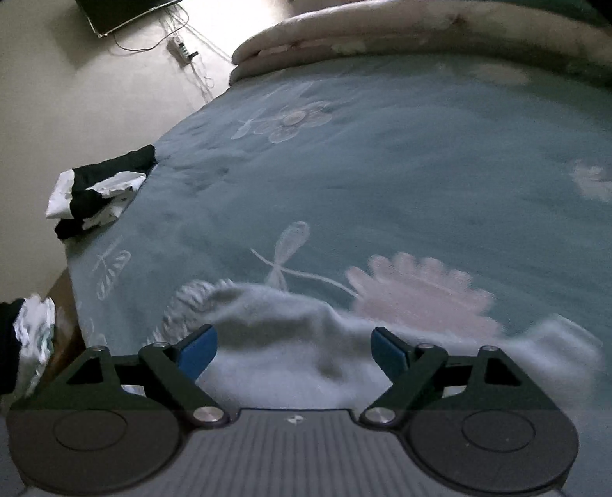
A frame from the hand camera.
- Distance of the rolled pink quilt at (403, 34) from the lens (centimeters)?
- 62.3 centimeters
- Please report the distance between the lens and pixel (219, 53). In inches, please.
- 61.4 inches
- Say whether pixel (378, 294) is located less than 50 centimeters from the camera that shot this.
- yes
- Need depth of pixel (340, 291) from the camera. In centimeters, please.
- 24.1 centimeters
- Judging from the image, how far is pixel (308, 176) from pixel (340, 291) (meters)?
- 0.185 meters
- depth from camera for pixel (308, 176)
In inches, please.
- 14.5 inches
